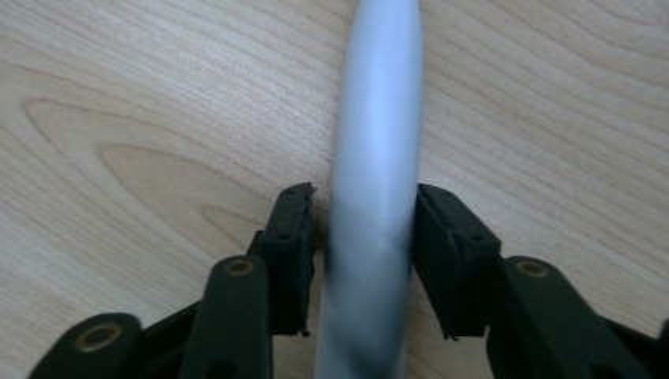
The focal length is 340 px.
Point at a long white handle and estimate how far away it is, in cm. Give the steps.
Pixel: (374, 176)
Edge pixels: (333, 186), (415, 192)
Apparent size = √((415 - 333)² + (192 - 186)²) = 82 px
Actual size ≈ 2.1 cm
Distance = focal length · actual size / apparent size = 340 · 2.1 / 82 = 8.7 cm
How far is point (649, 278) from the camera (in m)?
0.117
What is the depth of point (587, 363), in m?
0.047
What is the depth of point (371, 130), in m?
0.085
